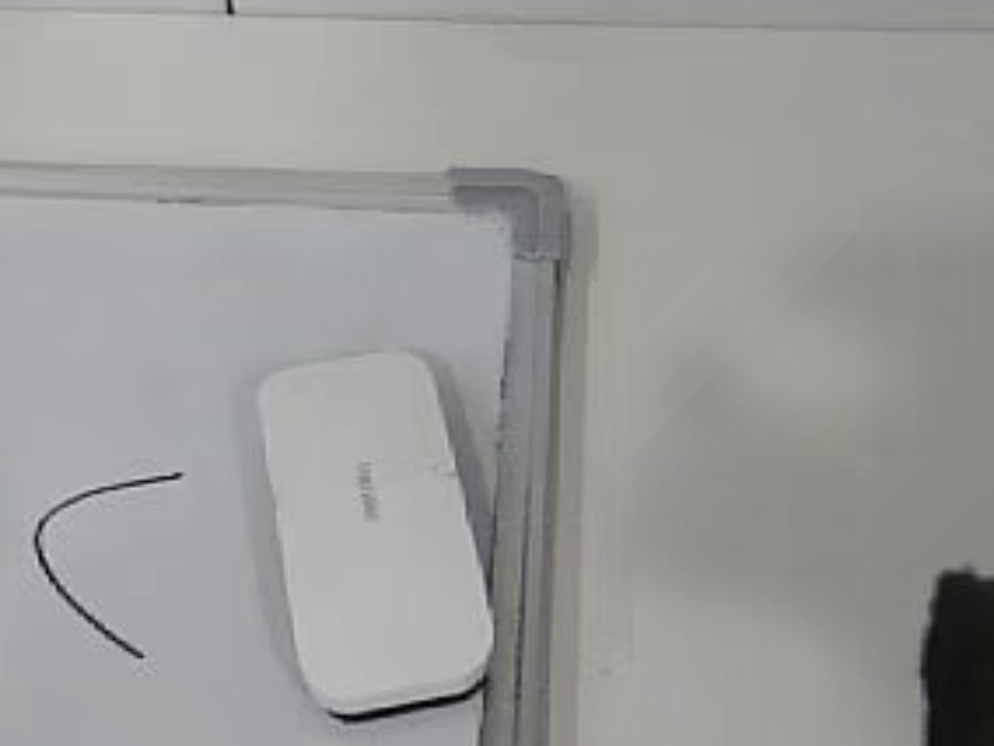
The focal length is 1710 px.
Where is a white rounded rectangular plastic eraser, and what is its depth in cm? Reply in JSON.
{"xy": [376, 530], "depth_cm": 57.0}
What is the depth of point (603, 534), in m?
0.599
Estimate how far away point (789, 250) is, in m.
0.685
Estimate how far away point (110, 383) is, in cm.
64.6
